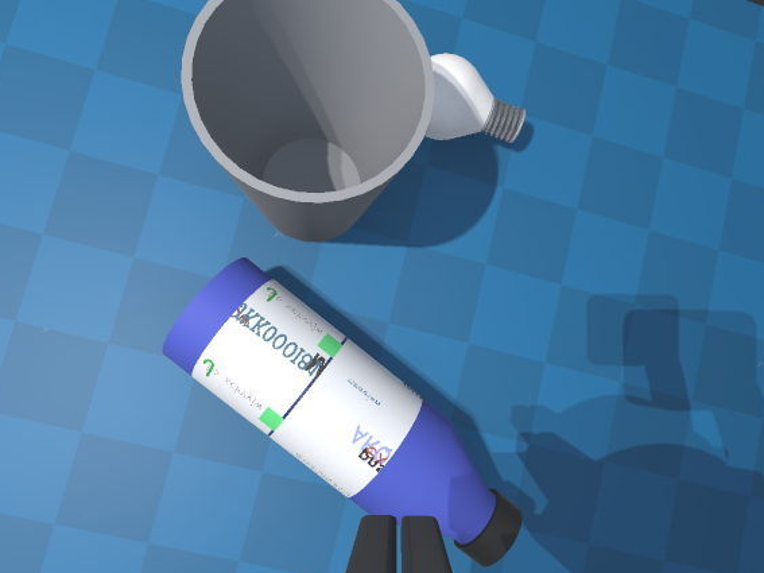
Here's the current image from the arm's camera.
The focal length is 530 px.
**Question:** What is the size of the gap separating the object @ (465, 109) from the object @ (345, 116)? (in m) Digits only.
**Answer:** 0.026

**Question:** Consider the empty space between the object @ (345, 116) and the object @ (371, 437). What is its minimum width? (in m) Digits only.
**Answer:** 0.019

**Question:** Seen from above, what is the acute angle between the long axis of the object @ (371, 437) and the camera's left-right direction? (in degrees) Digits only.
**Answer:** 38

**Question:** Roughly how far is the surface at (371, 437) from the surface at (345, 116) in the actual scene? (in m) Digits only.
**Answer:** 0.140

